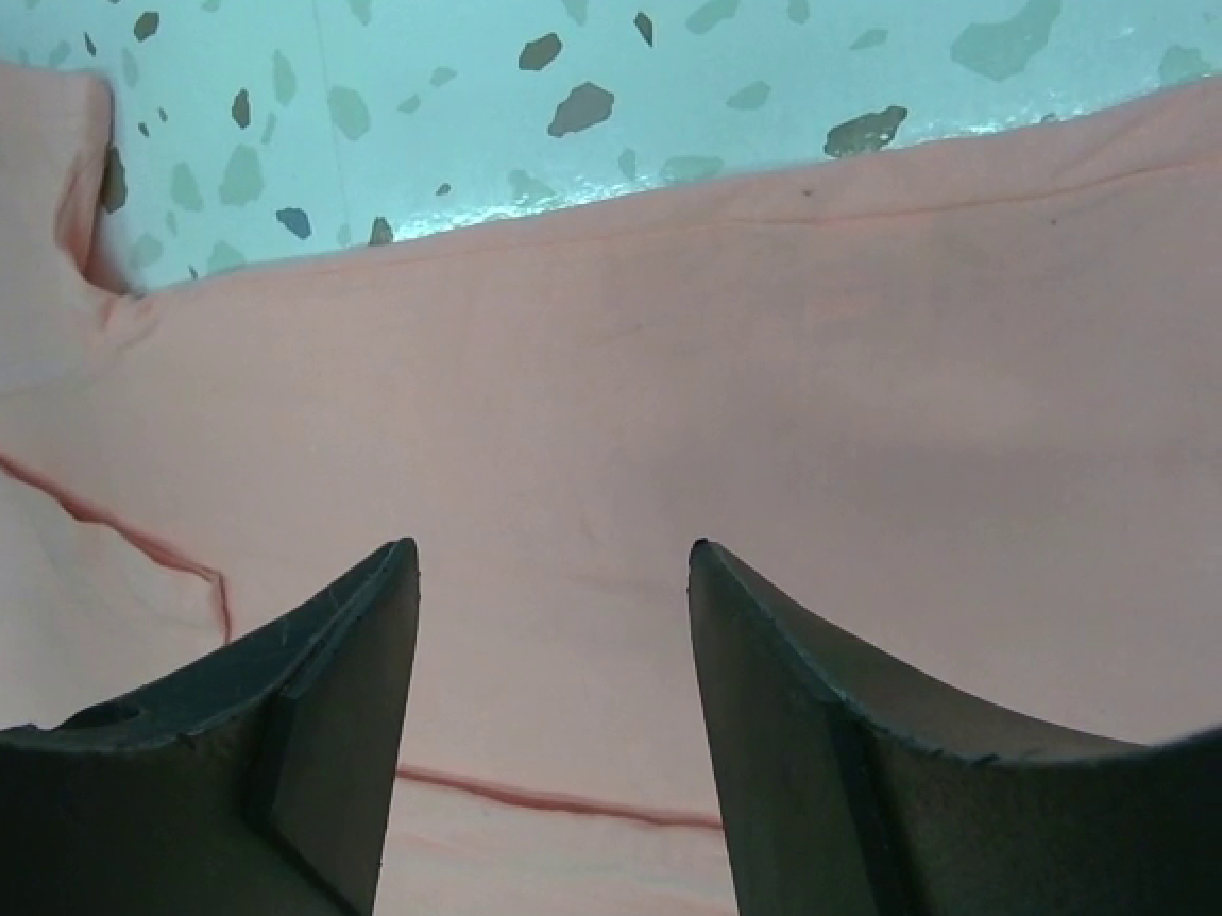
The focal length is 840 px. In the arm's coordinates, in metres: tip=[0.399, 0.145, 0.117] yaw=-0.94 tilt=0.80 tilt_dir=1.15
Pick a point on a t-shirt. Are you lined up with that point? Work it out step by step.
T-shirt: at (819, 426)
Where the gripper would land if it went straight down: (718, 458)
Error right in the image ~ 0.027 m
Error up in the image ~ 0.011 m
Image right, in the arm's axes = (cos(yaw), sin(yaw)) = (cos(-0.94), sin(-0.94)) = (0.590, -0.808)
Image up, in the arm's axes = (-sin(yaw), cos(yaw)) = (0.808, 0.590)
Move = error right * image right + error up * image up = 0.027 * (0.590, -0.808) + 0.011 * (0.808, 0.590) = (0.025, -0.015) m
New position = tip + move = (0.399, 0.145) + (0.025, -0.015) = (0.424, 0.130) m
Length of the move = sqrt(0.025**2 + (-0.015)**2) = 0.029 m
Lined up (within 0.02 m)? 0.029 >= 0.02, so no
